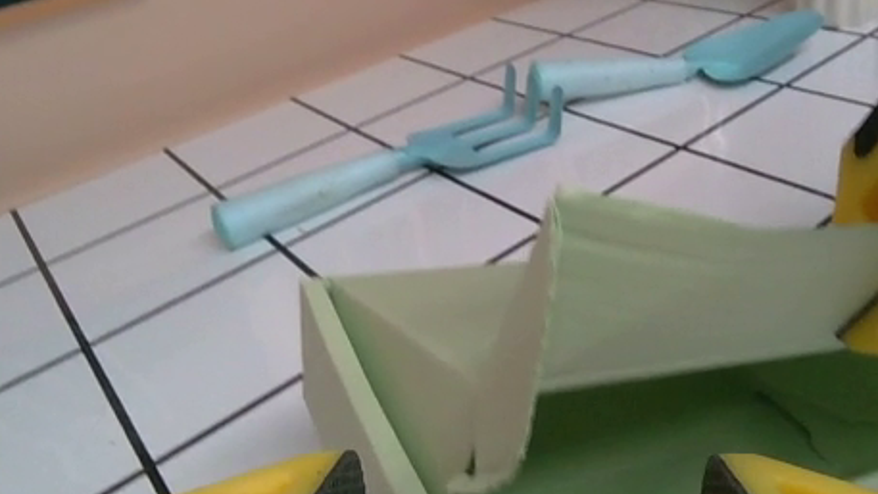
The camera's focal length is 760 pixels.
Q: What is the projected distance from the fingertips to the paper box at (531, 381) along the approach direction?
A: ~2.3 cm
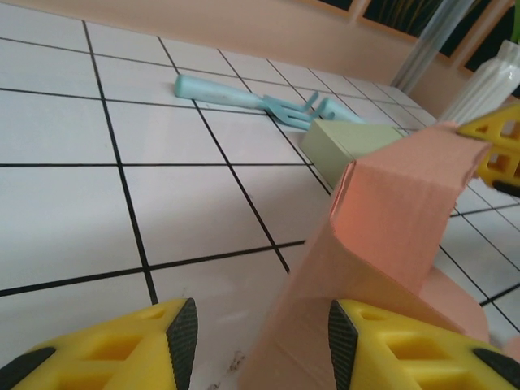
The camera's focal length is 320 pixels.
Q: What is the projected distance from the fingertips to the paper box at (370, 253) along the approach direction?
A: ~2.6 cm
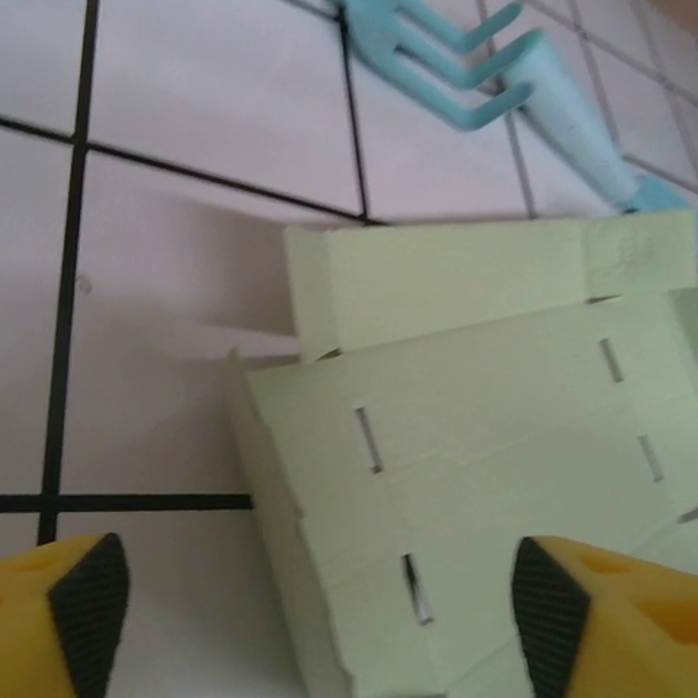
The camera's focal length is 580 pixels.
Q: What is the projected distance from the fingertips to the fork along the approach direction?
A: ~21.5 cm
